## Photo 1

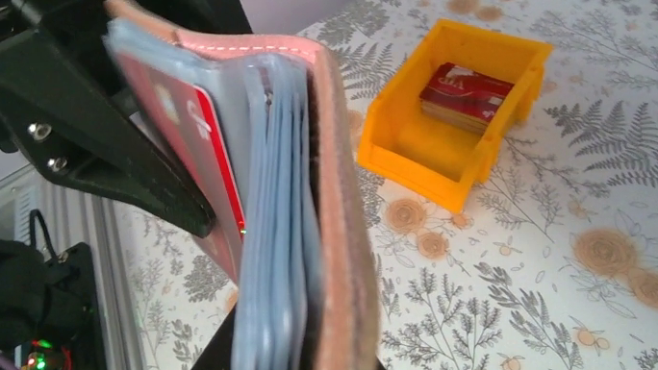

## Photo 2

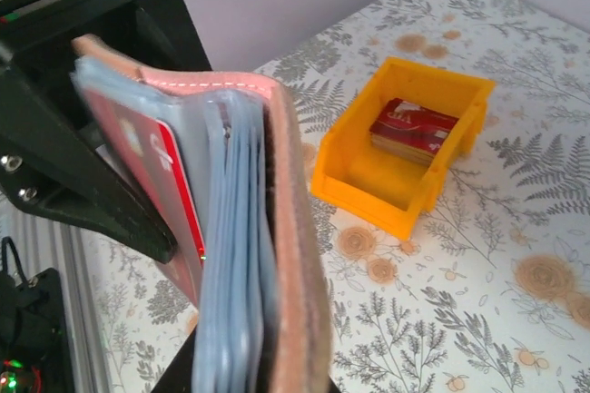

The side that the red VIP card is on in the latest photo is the left.
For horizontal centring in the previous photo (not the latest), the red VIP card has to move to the right.
